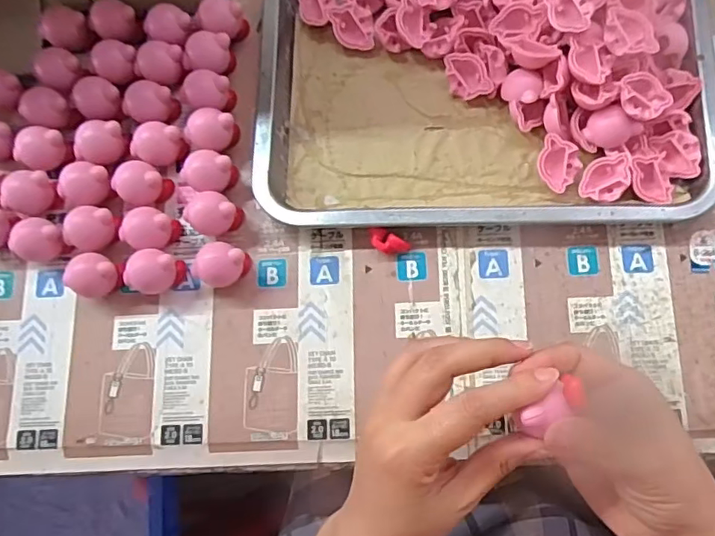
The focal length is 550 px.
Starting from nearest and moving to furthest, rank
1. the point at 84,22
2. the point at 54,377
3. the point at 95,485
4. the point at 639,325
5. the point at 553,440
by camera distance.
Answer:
the point at 553,440
the point at 639,325
the point at 54,377
the point at 84,22
the point at 95,485

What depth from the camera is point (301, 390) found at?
0.362 meters

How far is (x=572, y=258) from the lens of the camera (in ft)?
1.188

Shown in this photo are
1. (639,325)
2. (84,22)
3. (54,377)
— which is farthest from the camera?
(84,22)

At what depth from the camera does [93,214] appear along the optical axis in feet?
1.257

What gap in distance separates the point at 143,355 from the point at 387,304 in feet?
0.548

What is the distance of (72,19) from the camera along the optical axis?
16.93 inches

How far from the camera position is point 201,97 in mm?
402

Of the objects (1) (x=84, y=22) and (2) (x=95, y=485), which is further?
(2) (x=95, y=485)

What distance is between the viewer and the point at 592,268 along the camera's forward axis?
0.359m

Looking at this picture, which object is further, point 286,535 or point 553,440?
point 286,535

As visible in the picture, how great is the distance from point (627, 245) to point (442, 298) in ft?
0.425

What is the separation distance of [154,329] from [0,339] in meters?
0.104

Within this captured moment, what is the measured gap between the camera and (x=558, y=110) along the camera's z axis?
365mm

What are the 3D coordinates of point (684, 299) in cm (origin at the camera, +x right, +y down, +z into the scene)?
(21.6, 2.1, 34.3)

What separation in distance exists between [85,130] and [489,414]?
32.9 cm

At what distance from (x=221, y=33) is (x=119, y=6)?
76 mm

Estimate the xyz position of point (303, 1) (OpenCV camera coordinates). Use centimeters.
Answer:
(-3.7, -19.6, 43.0)

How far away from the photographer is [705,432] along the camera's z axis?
1.047ft

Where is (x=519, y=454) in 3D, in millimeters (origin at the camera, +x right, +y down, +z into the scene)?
(75, 86, 242)

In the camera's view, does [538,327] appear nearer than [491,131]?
Yes

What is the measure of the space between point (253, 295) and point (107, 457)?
140 millimetres

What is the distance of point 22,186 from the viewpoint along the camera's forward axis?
0.405 m
